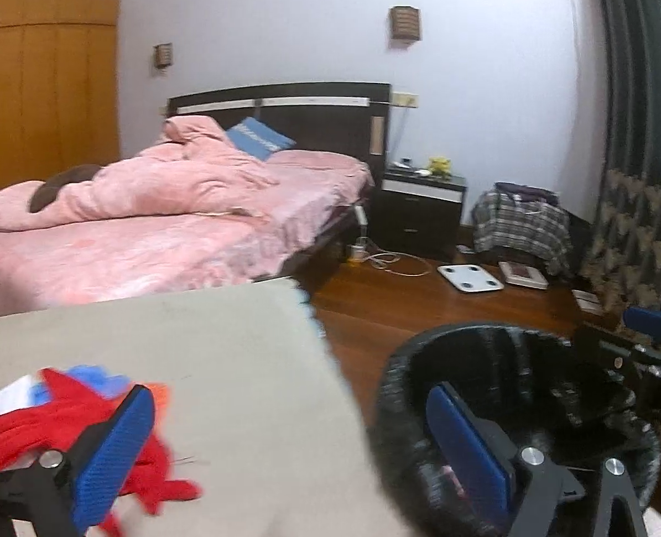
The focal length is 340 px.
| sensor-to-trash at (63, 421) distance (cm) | 18 |
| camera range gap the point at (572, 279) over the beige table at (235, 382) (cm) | 145 |
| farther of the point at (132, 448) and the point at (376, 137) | point at (376, 137) |
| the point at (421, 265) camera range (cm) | 187 |
